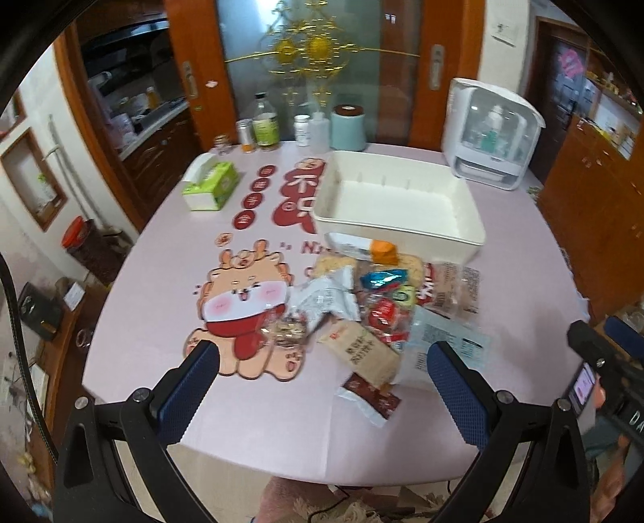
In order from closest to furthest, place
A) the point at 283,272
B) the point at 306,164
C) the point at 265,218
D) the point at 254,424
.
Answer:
the point at 254,424 < the point at 283,272 < the point at 265,218 < the point at 306,164

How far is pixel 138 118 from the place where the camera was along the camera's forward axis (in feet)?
3.432

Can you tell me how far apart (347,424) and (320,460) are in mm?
66

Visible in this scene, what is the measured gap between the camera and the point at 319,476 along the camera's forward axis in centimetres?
25.1

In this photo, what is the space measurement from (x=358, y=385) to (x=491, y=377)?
0.747ft

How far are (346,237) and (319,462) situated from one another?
1.142 ft

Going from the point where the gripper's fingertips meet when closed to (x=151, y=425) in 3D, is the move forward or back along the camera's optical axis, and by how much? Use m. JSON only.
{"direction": "back", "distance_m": 0.076}

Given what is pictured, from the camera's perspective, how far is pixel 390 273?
36.9 centimetres

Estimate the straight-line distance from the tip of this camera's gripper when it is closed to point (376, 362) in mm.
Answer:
232

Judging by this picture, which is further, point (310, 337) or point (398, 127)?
point (398, 127)

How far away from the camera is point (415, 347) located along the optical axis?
0.320 m

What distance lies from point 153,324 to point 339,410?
369 millimetres

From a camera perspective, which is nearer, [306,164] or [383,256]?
[383,256]

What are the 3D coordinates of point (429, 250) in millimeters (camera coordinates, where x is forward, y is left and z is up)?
(403, -190, 40)

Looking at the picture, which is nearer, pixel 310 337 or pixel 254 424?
pixel 254 424

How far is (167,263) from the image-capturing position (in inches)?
18.64

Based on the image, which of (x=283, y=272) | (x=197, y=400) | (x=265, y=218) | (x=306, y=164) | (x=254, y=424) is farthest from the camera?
(x=306, y=164)

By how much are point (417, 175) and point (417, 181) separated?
1.7 centimetres

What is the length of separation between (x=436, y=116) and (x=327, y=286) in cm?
69.3

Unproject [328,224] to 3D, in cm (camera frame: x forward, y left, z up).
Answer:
(40.1, -1.4, 8.0)

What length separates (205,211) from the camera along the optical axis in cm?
56.2

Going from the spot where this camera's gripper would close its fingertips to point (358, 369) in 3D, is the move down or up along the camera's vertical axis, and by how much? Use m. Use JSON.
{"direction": "down", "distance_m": 0.100}

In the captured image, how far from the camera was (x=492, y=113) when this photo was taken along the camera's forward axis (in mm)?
443

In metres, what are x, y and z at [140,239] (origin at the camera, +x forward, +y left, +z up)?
(0.526, 0.475, 0.087)

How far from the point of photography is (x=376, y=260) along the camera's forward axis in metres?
0.392

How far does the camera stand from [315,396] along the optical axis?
0.320 meters

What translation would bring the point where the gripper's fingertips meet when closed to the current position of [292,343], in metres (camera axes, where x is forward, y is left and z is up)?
(0.218, 0.040, -0.068)
